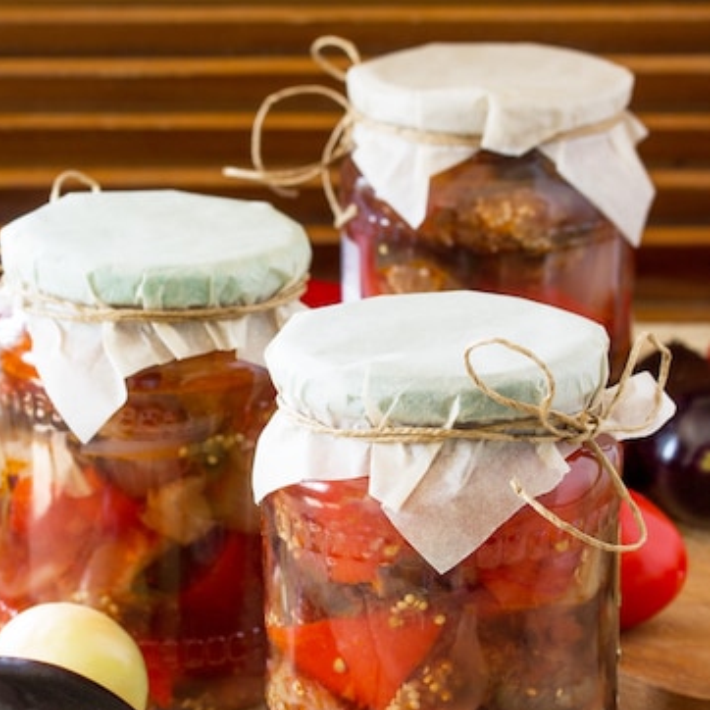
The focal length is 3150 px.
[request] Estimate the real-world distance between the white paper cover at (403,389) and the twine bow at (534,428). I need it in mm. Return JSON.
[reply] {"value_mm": 36}
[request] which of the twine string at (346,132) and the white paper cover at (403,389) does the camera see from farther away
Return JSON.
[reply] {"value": "twine string"}
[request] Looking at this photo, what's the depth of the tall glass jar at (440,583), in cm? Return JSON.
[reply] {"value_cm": 78.3}
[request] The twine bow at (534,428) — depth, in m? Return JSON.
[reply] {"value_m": 0.777}
